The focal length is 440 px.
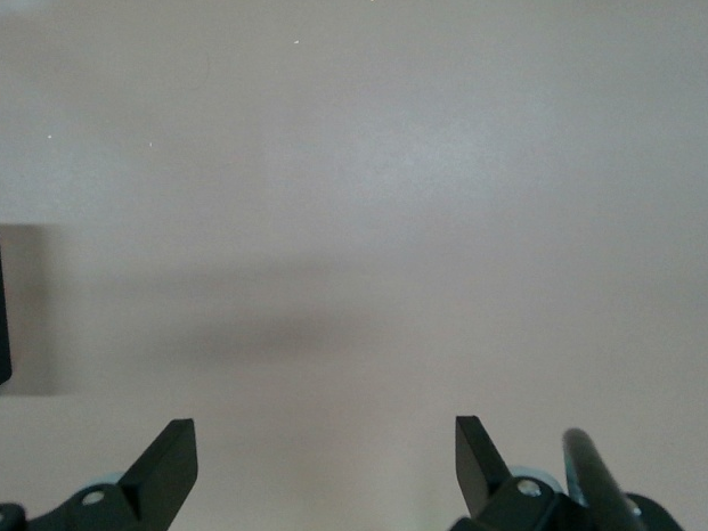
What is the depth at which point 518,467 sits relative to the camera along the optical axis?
25.12 inches

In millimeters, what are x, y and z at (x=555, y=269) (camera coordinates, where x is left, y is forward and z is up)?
(-284, 617, -6)

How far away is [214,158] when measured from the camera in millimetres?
602

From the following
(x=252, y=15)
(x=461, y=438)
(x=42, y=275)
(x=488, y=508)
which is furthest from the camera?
(x=42, y=275)

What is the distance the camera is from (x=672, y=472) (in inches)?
25.85

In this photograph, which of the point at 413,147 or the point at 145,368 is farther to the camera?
the point at 145,368

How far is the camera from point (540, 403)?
643 mm

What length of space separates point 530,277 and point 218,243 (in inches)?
17.37

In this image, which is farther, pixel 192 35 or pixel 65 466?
pixel 65 466

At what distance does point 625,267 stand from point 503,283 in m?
0.173

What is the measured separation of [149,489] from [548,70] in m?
0.644

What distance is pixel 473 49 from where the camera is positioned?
0.577 m

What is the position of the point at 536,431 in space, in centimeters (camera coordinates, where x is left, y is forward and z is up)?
(-27.0, 64.9, -24.6)

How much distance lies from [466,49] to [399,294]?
34.0 centimetres

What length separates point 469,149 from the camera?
597mm

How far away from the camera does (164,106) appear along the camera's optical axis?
59.3cm

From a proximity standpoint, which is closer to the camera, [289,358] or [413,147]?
[413,147]

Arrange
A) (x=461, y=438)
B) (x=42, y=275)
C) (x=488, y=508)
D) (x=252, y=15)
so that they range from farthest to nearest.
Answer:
(x=42, y=275), (x=252, y=15), (x=461, y=438), (x=488, y=508)

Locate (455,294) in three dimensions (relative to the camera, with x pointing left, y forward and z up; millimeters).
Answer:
(-143, 623, -41)

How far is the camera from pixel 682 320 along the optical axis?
62.4 centimetres

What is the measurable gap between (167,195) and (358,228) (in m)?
0.269

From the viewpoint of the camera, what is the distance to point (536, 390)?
641mm

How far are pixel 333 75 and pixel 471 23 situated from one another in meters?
0.193
